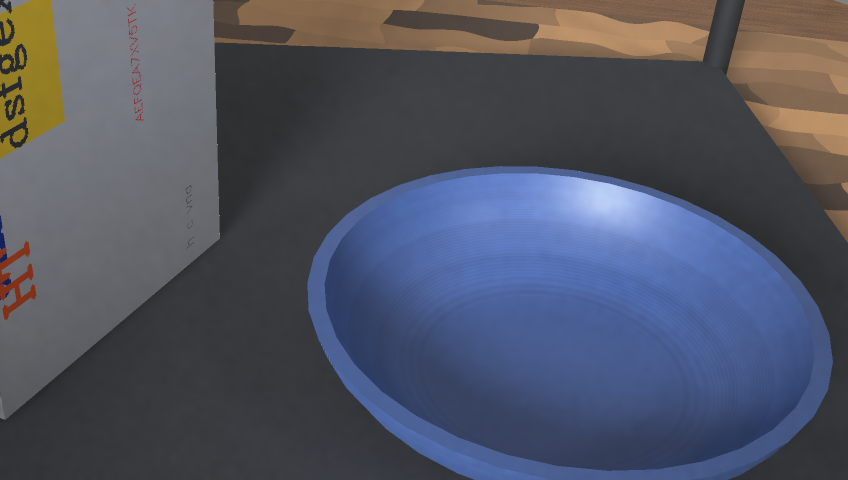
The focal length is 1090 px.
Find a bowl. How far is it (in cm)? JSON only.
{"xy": [567, 328], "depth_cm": 21.6}
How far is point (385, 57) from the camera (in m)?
0.327
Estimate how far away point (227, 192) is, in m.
0.256
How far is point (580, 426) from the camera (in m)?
0.193
